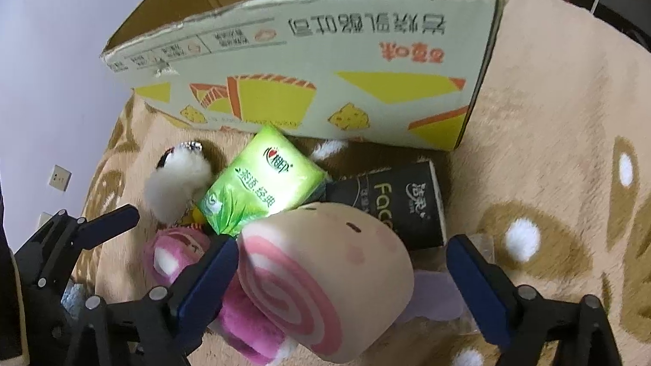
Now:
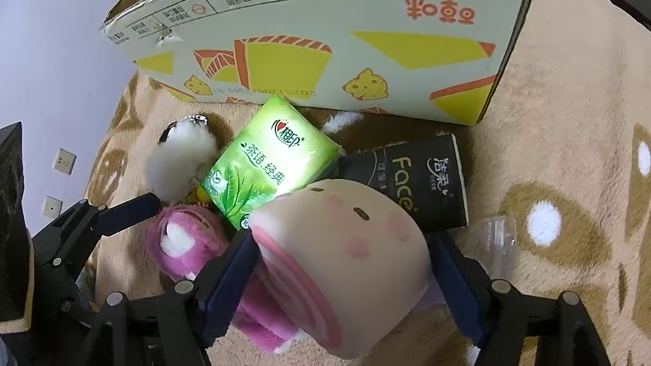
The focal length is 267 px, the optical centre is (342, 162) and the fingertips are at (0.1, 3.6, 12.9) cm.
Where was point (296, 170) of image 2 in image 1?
[285, 194]
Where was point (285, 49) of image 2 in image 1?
[274, 86]
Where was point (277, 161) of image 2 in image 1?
[268, 186]
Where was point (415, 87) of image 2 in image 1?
[394, 119]
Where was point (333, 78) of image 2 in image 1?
[318, 111]
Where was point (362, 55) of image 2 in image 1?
[344, 91]
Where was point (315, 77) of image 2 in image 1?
[302, 110]
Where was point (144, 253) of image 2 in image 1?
[142, 272]
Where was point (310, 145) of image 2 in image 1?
[298, 171]
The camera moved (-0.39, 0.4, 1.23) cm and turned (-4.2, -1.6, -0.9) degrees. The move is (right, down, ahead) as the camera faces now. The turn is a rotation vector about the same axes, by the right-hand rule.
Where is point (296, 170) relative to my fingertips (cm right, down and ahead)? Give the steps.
Match in image 1: (285, 194)
Lens distortion: small
Corrected for the turn = (285, 194) rotated by (4.2, 1.6, 0.9) degrees = (293, 173)
Shift in x = 293 − 296 = -3 px, too small to triangulate
Depth ≈ 13.5 cm
Right of the camera = (x − centre x) × depth / focal length = (296 − 342) × 13.5 / 267 = -2.3 cm
Down from the camera = (y − centre y) × depth / focal length = (170 − 162) × 13.5 / 267 = 0.4 cm
Offset = (right, down, depth) − fingertips = (-2.3, 0.4, 13.5) − (0.1, 3.6, 12.9) = (-2.4, -3.2, 0.6) cm
Between the fingers? no
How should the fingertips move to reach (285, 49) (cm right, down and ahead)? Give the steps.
Match in image 1: (274, 86)
Lens distortion: too large to triangulate
Depth ≈ 11.6 cm
Right of the camera ≈ -2.7 cm
Down from the camera ≈ -5.3 cm
Offset = (right, down, depth) − fingertips = (-2.7, -5.3, 11.6) − (0.1, 3.6, 12.9) = (-2.8, -8.9, -1.3) cm
Between the fingers? no
